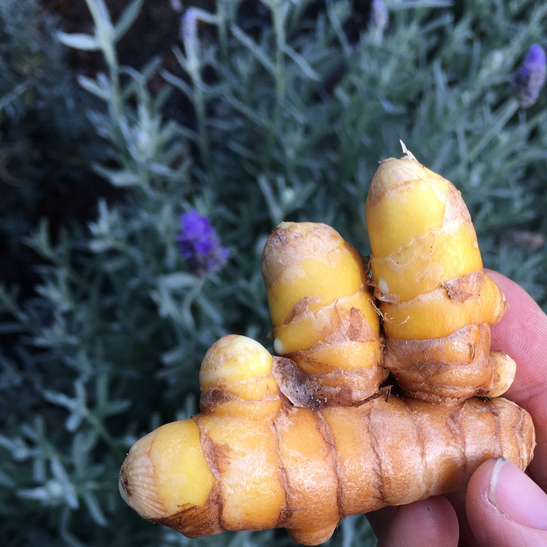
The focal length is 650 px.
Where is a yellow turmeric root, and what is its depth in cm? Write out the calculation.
Location: (431, 286)
Edges: (398, 159), (462, 398)
Size in pixels = sqrt((462 - 398)**2 + (398 - 159)**2) = 247 px
Actual size ~ 5.3 cm
Depth = focal length * actual size / size in pixels = 650 * 5.3 / 247 = 13.9 cm
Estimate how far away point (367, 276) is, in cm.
14.8
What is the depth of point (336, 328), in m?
0.141
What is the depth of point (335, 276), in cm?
14.2
